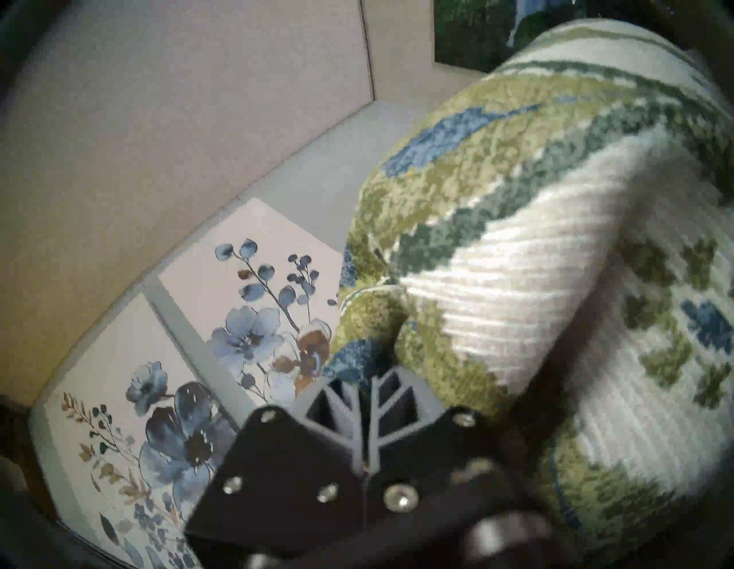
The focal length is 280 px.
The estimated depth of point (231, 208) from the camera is 140.3 centimetres.
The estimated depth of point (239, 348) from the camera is 97.0 centimetres.
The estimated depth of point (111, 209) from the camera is 103.9 centimetres.
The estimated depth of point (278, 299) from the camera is 105.2 centimetres.
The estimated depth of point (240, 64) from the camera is 115.0 centimetres.
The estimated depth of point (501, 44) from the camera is 111.8 centimetres.
